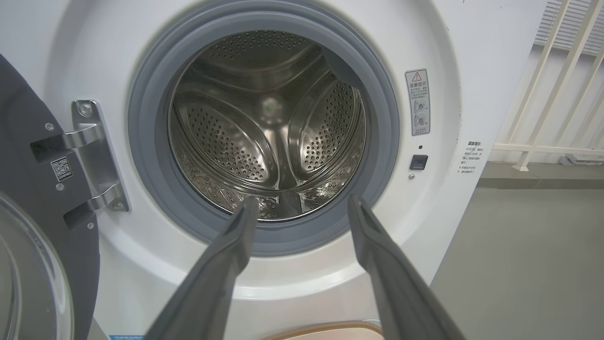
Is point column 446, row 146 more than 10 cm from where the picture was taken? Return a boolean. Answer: True
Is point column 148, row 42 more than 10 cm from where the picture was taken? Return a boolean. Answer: True
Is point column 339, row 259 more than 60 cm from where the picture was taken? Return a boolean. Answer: False
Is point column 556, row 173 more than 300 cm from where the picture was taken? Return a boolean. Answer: False
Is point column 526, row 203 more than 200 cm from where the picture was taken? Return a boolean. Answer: False
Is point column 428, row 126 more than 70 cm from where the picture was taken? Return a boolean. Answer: False
